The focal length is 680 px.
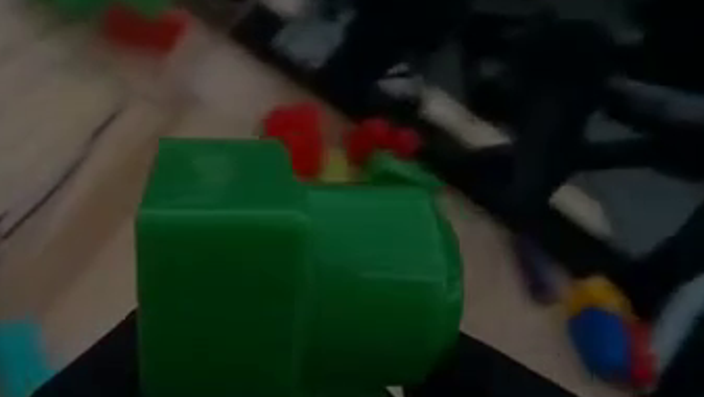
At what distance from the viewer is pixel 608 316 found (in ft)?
2.123

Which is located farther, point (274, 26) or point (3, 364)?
point (274, 26)

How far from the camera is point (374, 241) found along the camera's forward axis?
87 millimetres

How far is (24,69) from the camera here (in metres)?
0.464

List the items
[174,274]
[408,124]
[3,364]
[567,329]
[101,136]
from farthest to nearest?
[408,124], [567,329], [101,136], [3,364], [174,274]

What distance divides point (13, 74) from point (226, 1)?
0.281m

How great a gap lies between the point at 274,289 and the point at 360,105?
2.056 ft

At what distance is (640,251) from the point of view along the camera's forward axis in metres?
0.764

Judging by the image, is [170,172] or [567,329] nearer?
[170,172]

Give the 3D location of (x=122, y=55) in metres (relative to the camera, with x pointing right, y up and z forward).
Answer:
(-0.190, 0.119, 0.544)

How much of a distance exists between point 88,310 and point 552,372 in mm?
400

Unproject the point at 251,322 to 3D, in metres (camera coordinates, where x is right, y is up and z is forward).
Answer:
(-0.011, -0.014, 0.075)

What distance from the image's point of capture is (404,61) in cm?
66.5

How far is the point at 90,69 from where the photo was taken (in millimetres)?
509

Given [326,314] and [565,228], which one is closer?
[326,314]

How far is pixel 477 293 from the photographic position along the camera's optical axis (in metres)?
0.612

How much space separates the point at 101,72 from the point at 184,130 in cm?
8.0

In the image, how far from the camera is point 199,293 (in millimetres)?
73

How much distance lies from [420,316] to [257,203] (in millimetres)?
25

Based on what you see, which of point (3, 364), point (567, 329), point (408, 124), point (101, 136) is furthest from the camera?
point (408, 124)

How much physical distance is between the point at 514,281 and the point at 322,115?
238 millimetres

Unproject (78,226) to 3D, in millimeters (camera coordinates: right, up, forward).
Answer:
(-171, -17, 402)

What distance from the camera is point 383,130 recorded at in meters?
0.637
